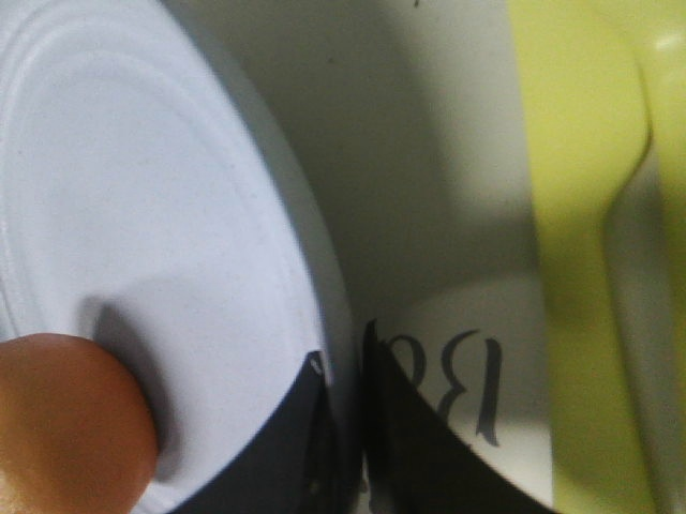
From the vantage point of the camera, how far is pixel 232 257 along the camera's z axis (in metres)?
0.146

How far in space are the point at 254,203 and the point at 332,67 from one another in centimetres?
4.4

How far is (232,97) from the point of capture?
124 millimetres

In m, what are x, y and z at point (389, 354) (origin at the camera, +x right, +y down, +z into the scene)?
(0.010, 0.023, 0.108)

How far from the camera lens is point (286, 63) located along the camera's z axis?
0.156m

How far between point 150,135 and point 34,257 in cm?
10.8

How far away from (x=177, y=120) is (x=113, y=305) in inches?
3.38

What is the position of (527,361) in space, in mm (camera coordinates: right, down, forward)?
(41, 26, 116)

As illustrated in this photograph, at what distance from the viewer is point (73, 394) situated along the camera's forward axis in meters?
0.169

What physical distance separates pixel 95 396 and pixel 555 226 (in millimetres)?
150

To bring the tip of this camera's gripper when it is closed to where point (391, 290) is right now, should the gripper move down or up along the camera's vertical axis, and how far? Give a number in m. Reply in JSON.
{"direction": "up", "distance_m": 0.020}

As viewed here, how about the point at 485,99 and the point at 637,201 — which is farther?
the point at 485,99

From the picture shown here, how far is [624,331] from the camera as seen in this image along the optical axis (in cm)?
10.0

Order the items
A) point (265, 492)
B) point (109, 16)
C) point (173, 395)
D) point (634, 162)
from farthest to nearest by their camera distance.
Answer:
point (173, 395), point (109, 16), point (634, 162), point (265, 492)

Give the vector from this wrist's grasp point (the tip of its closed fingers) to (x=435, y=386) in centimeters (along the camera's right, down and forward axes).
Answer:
(2.1, 0.4, 1.8)

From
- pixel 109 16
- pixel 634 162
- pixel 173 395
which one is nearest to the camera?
pixel 634 162

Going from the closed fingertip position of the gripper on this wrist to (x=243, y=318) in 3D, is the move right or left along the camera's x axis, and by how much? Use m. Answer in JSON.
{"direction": "left", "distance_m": 0.030}

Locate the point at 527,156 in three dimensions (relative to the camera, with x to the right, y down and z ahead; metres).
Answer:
(0.039, -0.018, 0.111)

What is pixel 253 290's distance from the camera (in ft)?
0.473

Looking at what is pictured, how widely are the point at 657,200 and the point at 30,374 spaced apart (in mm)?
173

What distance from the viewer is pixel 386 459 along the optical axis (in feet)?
0.294

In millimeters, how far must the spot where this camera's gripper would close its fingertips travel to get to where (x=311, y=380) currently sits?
23

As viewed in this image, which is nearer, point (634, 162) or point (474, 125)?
point (634, 162)

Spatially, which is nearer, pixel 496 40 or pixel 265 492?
pixel 265 492

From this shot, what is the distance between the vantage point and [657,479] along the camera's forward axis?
0.099 meters

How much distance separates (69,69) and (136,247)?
58 millimetres

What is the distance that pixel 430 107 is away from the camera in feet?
0.417
